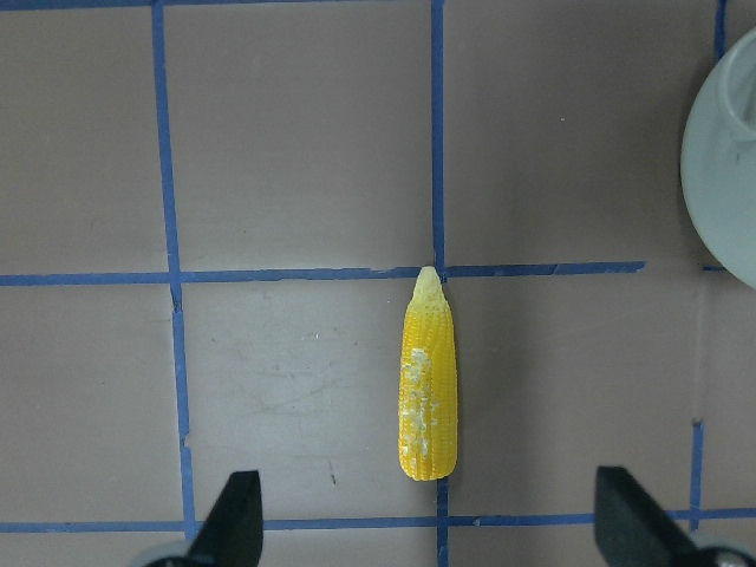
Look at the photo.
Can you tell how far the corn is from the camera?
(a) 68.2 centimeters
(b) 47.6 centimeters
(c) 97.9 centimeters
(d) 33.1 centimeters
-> b
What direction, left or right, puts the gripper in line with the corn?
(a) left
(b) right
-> b
